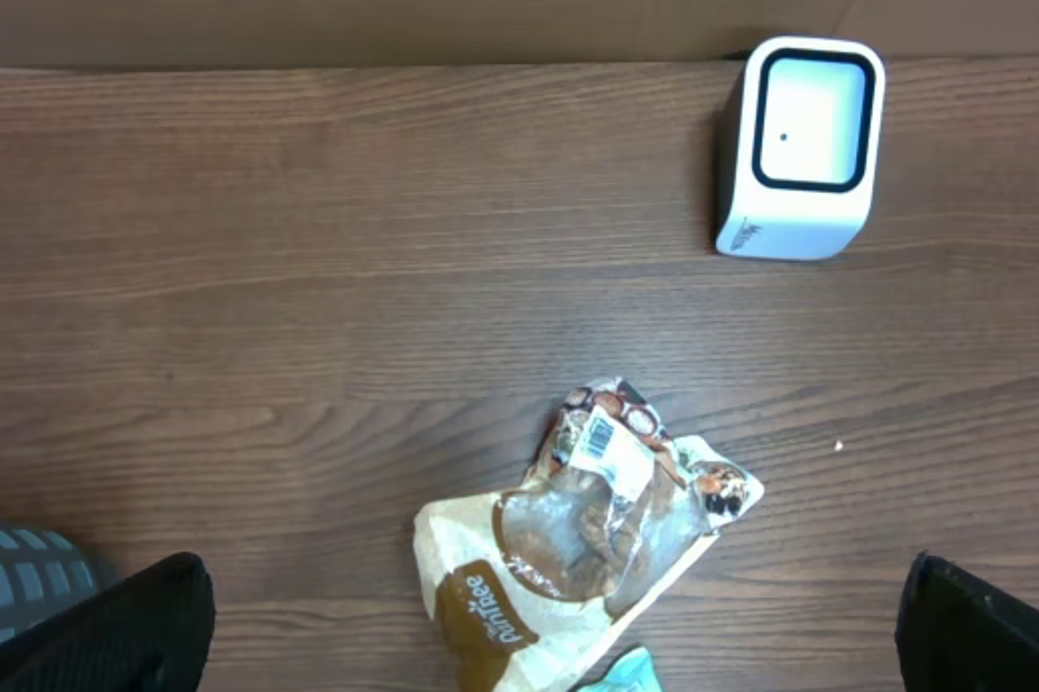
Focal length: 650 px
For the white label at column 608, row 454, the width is 3.2 cm.
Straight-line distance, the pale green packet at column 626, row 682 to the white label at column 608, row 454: 13.8 cm.
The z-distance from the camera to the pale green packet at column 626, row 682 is 39.3 cm.
